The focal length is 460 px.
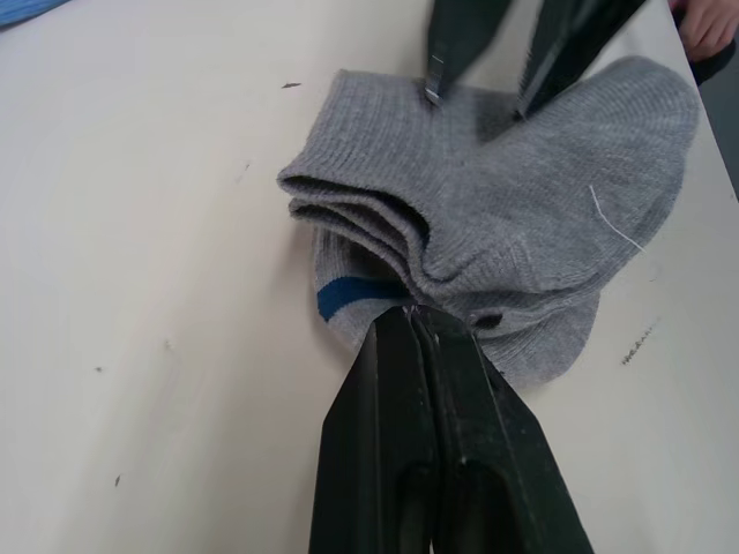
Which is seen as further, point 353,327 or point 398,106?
point 398,106

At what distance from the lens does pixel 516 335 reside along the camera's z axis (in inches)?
4.05

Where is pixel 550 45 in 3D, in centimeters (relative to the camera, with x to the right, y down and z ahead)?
(4.6, -5.8, 11.5)

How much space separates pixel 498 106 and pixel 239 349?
0.108 metres

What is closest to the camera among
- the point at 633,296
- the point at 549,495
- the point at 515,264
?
the point at 549,495

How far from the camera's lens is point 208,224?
0.138 meters

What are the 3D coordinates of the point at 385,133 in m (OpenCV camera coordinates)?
(0.004, -0.037, 0.119)

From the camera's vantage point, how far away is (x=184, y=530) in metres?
0.096

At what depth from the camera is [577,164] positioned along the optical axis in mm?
118

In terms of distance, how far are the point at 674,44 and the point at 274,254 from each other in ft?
0.625

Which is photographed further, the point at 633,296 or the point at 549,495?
the point at 633,296

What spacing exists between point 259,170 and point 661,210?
0.116 meters

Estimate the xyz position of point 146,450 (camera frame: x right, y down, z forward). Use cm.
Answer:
(-5.1, 4.0, 10.4)

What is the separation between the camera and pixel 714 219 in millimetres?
141

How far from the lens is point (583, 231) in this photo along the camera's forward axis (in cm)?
10.9

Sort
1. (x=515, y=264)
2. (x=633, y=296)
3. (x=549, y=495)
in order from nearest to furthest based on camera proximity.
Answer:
(x=549, y=495)
(x=515, y=264)
(x=633, y=296)

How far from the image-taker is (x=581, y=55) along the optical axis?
12.0 cm

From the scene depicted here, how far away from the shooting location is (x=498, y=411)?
0.064 metres

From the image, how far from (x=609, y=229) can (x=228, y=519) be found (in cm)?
11.0

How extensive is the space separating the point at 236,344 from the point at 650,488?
102 mm

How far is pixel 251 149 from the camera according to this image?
0.154 m

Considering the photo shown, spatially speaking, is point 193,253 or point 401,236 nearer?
point 401,236

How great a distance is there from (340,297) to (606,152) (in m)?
0.078
